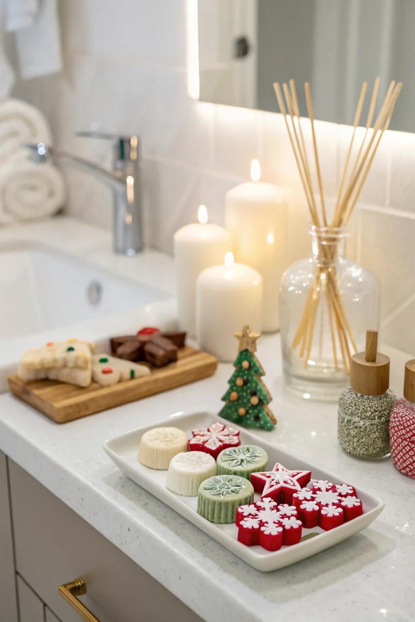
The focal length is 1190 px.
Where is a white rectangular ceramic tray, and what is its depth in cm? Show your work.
Position in the image: (230, 532)
Edge pixels: (105, 445), (352, 534)
Size in pixels = sqrt((352 - 105)^2 + (534 - 445)^2) = 263 px
Actual size: about 20.6 cm
Depth = focal length * actual size / size in pixels = 1190 * 20.6 / 263 = 93.2 cm
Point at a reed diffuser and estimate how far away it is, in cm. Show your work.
Position in the image: (328, 277)
Edge pixels: (316, 396), (363, 83)
Size in pixels = sqrt((363 - 316)^2 + (396 - 83)^2) = 317 px
Actual size: about 30.4 cm
Depth = focal length * actual size / size in pixels = 1190 * 30.4 / 317 = 114.1 cm
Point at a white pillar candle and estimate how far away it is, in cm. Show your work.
Position in the image: (259, 235)
Edge pixels: (253, 161), (274, 330)
Size in pixels = sqrt((274 - 253)^2 + (330 - 161)^2) = 170 px
Actual size: about 18.2 cm
Depth = focal length * actual size / size in pixels = 1190 * 18.2 / 170 = 127.4 cm
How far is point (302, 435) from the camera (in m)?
1.059
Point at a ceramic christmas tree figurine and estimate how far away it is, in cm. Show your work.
Position in the image: (247, 388)
Edge pixels: (244, 326), (250, 427)
Size in pixels = sqrt((250 - 244)^2 + (427 - 326)^2) = 101 px
Actual size: about 9.1 cm
Depth = focal length * actual size / size in pixels = 1190 * 9.1 / 101 = 107.2 cm
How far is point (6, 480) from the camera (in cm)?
111.8
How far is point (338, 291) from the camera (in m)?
1.118
